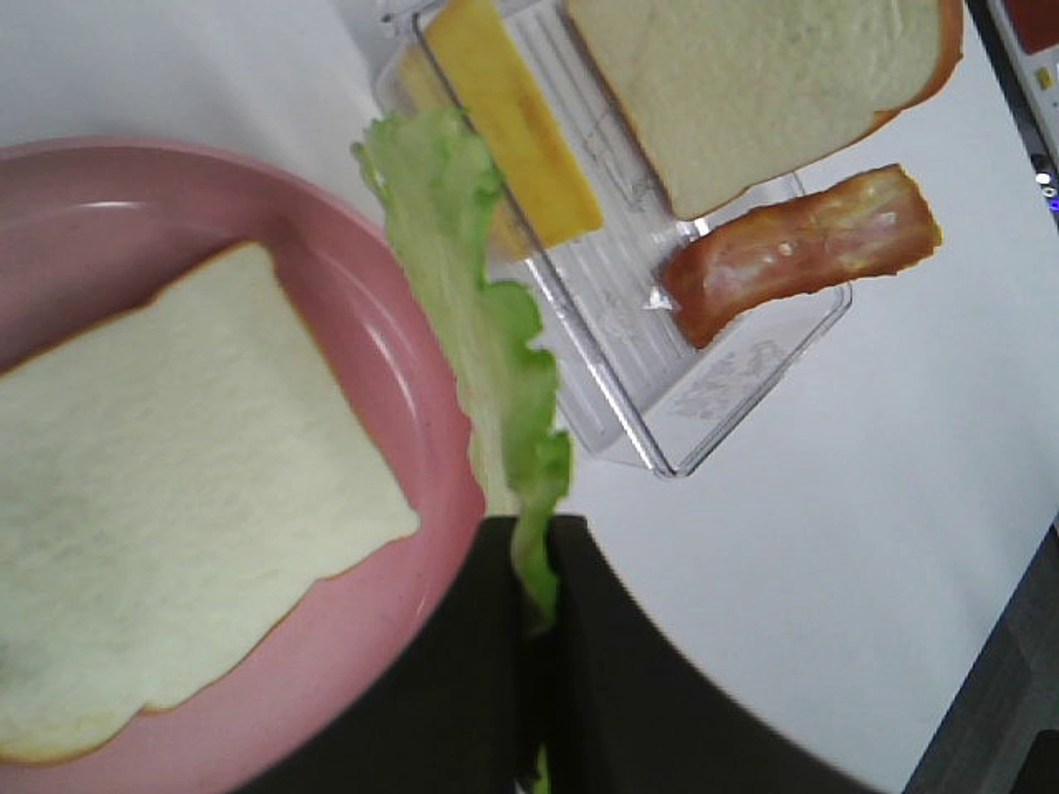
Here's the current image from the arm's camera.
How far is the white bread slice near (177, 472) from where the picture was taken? It's 9.0 inches away.
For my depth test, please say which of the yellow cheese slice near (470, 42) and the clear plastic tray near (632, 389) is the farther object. It would be the clear plastic tray.
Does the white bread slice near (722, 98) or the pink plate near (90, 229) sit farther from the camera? I think the white bread slice.
